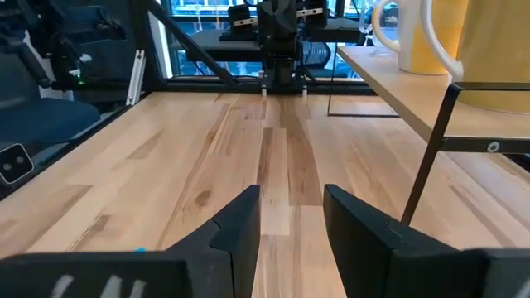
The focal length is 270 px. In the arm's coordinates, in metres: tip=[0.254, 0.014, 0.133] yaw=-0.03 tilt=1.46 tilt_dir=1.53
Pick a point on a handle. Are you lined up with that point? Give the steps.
Handle: pixel (453, 65)
Going straight down, the gripper lands: below the picture
Gap right in the picture ≈ 0.147 m
Gap up in the picture ≈ 0.147 m
Picture right, in the arm's axes = (cos(yaw), sin(yaw)) = (cos(-0.03), sin(-0.03)) = (1.000, -0.030)
Picture up, in the arm's axes = (-sin(yaw), cos(yaw)) = (0.030, 1.000)
Move = gap right × picture right + gap up × picture up = 0.147 × (1.000, -0.030) + 0.147 × (0.030, 1.000) = (0.151, 0.143) m
New position = tip + move = (0.254, 0.014) + (0.151, 0.143) = (0.405, 0.157) m
Distance to move = √(0.151² + 0.143²) = 0.208 m
Lined up (within 0.02 m)? 0.208 ≥ 0.02, so no
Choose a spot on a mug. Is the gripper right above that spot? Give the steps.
Mug: pixel (418, 62)
Going straight down, the gripper lands: below the picture
Gap right in the picture ≈ 0.169 m
Gap up in the picture ≈ 0.246 m
Picture right, in the arm's axes = (cos(yaw), sin(yaw)) = (cos(-0.03), sin(-0.03)) = (1.000, -0.030)
Picture up, in the arm's axes = (-sin(yaw), cos(yaw)) = (0.030, 1.000)
Move = gap right × picture right + gap up × picture up = 0.169 × (1.000, -0.030) + 0.246 × (0.030, 1.000) = (0.176, 0.241) m
New position = tip + move = (0.254, 0.014) + (0.176, 0.241) = (0.430, 0.255) m
Distance to move = √(0.176² + 0.241²) = 0.298 m
Lined up (within 0.02 m)? 0.298 ≥ 0.02, so no
